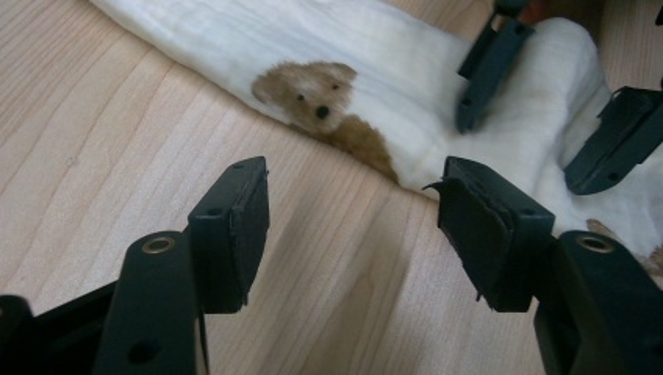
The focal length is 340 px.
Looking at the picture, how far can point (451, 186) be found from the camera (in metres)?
0.09

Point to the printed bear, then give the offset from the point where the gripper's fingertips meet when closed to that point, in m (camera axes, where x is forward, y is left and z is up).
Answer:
[319,102], offset (0.017, 0.014, 0.034)

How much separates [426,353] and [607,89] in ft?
0.36

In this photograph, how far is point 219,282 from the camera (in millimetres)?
72

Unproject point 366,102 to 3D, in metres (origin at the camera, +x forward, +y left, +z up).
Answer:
(0.129, -0.013, 0.032)

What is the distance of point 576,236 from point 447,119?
6.8 cm

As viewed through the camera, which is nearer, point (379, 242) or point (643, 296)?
point (643, 296)

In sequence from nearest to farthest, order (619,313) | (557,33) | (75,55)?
1. (619,313)
2. (557,33)
3. (75,55)

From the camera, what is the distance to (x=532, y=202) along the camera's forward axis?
70 millimetres

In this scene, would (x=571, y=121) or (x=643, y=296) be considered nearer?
(x=643, y=296)

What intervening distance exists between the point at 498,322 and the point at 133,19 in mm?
187

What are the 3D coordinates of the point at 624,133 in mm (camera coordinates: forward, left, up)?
(110, -96, 18)

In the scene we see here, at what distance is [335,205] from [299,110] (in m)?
0.04

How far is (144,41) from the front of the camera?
14.5 cm

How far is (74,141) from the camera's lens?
0.12m

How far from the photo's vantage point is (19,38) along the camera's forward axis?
0.457 feet

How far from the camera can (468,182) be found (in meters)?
0.08

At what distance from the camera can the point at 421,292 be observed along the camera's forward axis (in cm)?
11.8
